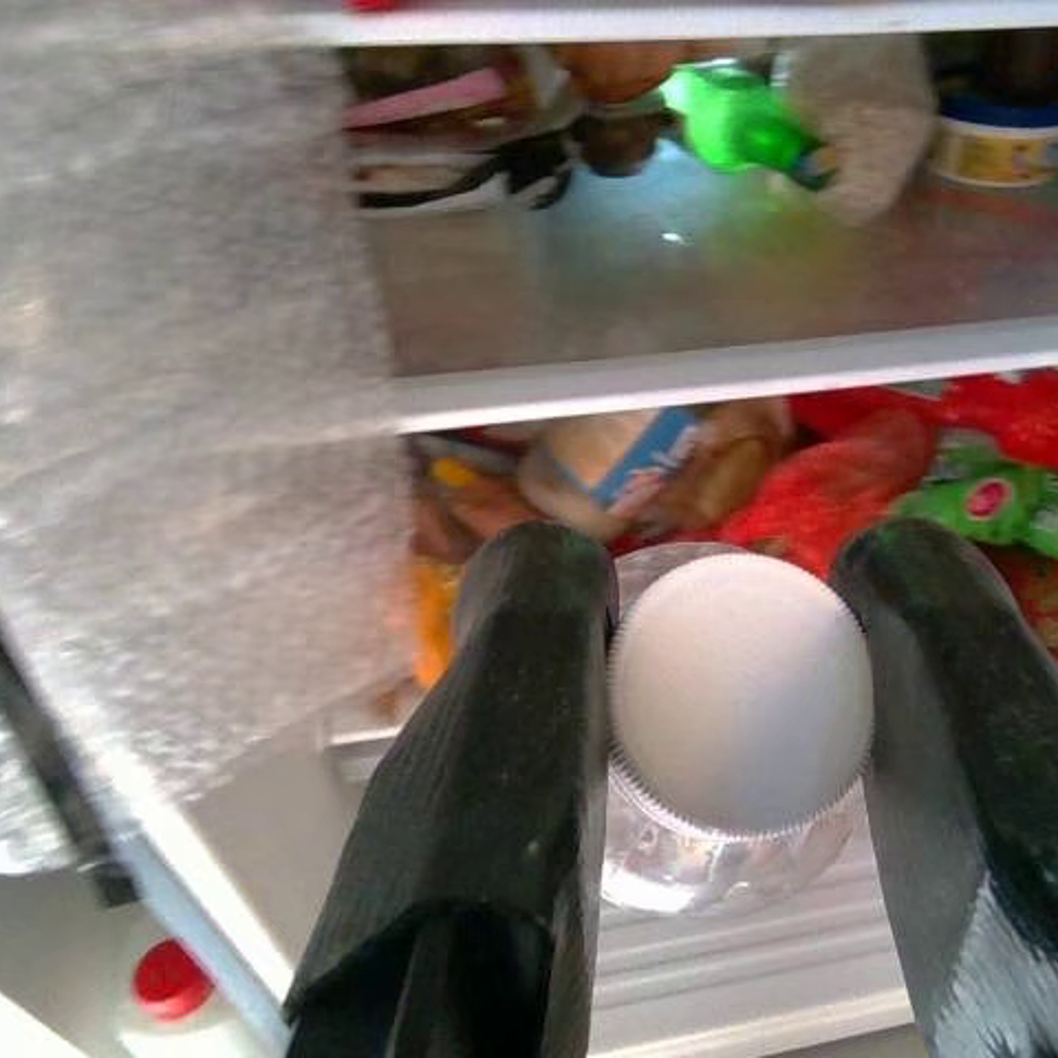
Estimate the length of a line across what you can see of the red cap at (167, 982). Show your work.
Actual size ≈ 4.4 cm
Opposite edges: (145, 955), (191, 1012)
Apparent size = √((191 - 145)² + (1012 - 955)²) = 73 px
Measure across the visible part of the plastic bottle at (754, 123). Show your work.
Actual size ≈ 6.4 cm
Opposite edges: (712, 166), (781, 98)
Apparent size = √((781 - 712)² + (166 - 98)²) = 97 px
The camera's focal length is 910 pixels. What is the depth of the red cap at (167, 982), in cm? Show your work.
Depth = focal length × actual size / apparent size = 910 × 4.4 / 73 = 54.8 cm
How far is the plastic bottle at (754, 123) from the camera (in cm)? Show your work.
Depth = focal length × actual size / apparent size = 910 × 6.4 / 97 = 60.0 cm
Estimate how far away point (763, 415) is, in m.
0.537
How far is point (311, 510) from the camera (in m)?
0.322
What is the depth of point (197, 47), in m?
0.246
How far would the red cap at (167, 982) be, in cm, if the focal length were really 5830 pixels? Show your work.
Depth = focal length × actual size / apparent size = 5830 × 4.4 / 73 = 351.4 cm
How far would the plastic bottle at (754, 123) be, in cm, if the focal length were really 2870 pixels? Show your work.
Depth = focal length × actual size / apparent size = 2870 × 6.4 / 97 = 189.4 cm
